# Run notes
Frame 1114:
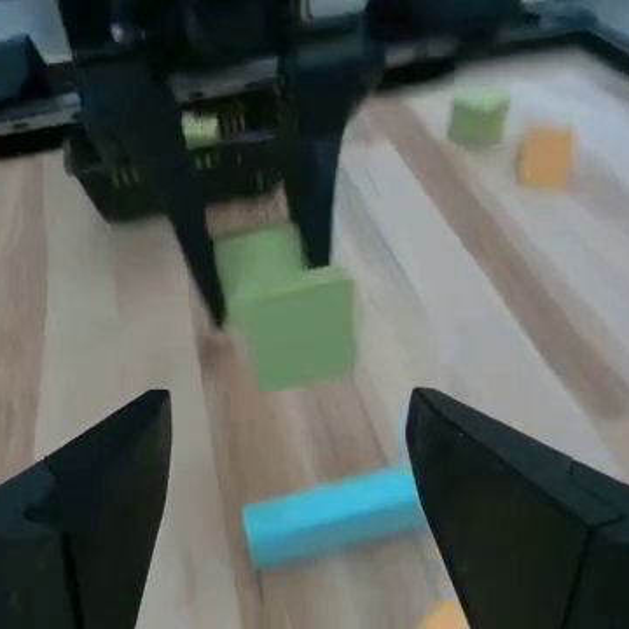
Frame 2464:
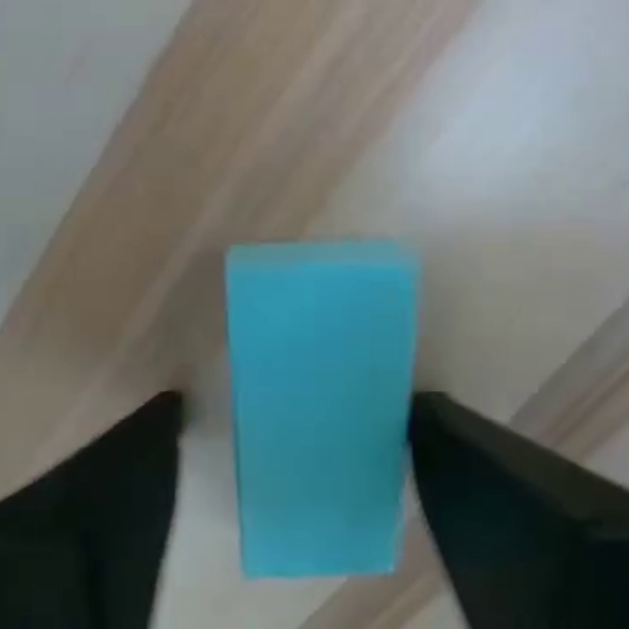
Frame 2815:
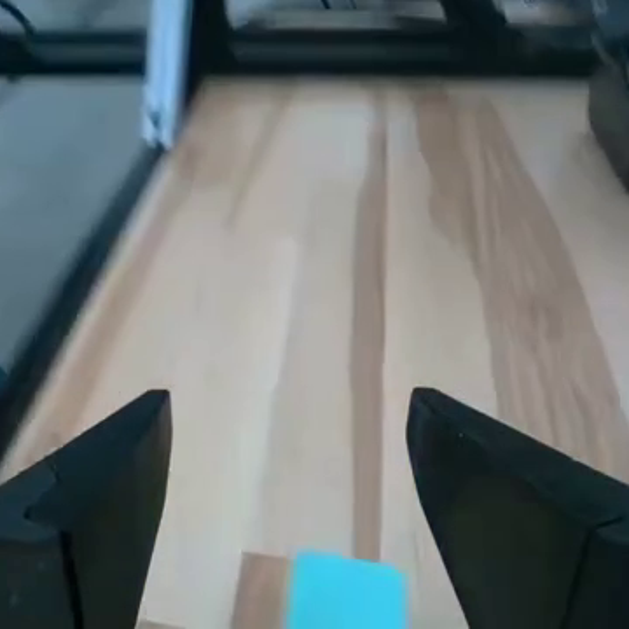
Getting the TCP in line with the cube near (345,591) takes 16 millimetres to the right and 56 millimetres down.
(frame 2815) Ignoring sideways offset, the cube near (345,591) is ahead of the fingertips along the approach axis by 11 millimetres.
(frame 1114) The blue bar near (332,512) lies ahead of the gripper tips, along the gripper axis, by 75 millimetres.
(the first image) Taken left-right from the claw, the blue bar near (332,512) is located 24 millimetres to the right.
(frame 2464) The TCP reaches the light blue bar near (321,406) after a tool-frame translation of 2 millimetres to the right, 14 millimetres up and 21 millimetres back.
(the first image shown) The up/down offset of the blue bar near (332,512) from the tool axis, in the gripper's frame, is 85 millimetres down.
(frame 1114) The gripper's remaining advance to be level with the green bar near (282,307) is 46 millimetres.
